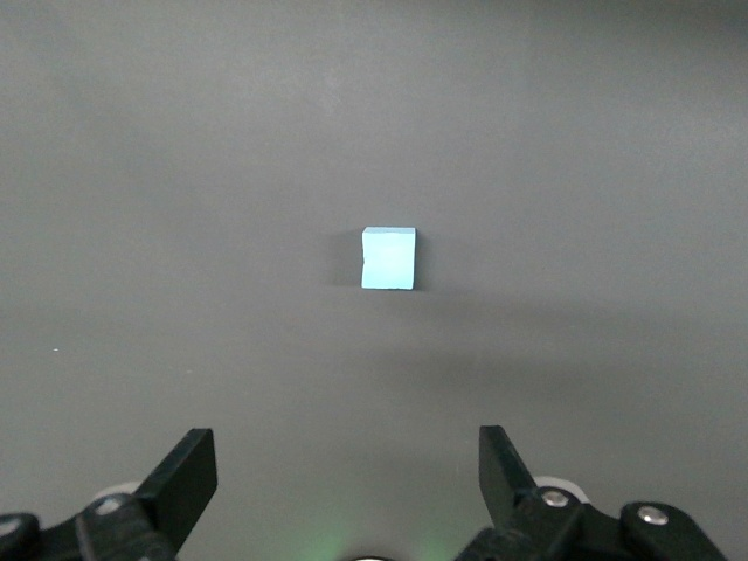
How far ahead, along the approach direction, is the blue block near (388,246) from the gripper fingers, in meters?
0.328 meters
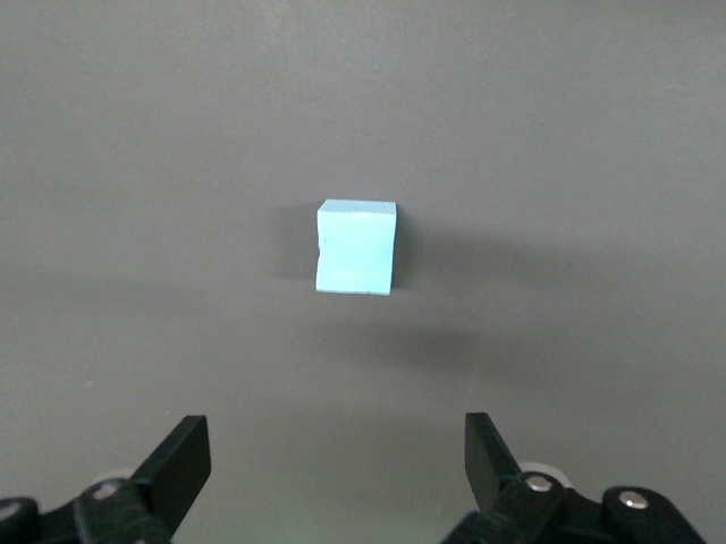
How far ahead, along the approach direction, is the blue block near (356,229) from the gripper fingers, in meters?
0.152 meters
